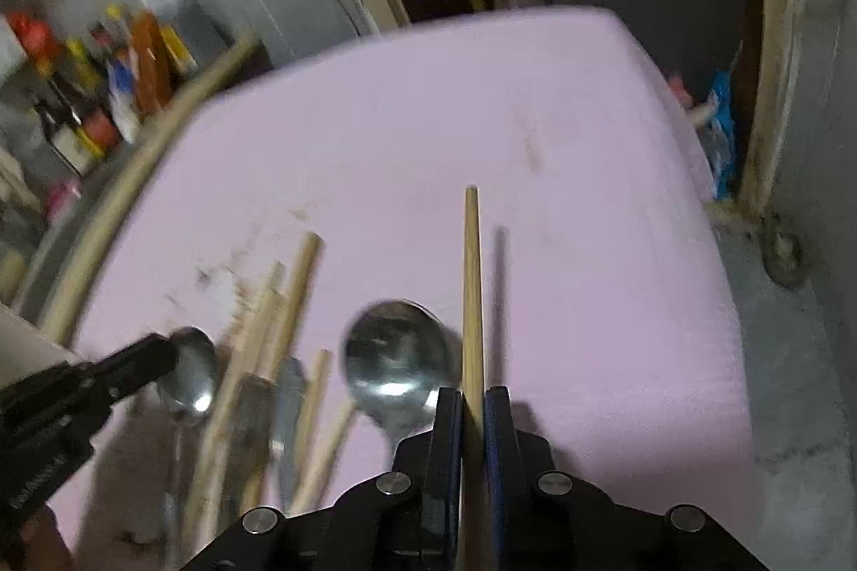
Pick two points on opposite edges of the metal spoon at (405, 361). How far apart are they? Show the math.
Actual size ≈ 4.2 cm
Opposite edges: (355, 401), (445, 330)
Apparent size = √((445 − 355)² + (401 − 330)²) = 115 px
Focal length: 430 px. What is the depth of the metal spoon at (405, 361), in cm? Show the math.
Distance from the camera = focal length × actual size / apparent size = 430 × 4.2 / 115 = 15.7 cm
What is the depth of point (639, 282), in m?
0.15
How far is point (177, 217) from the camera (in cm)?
30.3
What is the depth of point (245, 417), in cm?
17.0
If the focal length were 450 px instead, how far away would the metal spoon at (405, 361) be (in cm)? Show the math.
Distance from the camera = focal length × actual size / apparent size = 450 × 4.2 / 115 = 16.4 cm
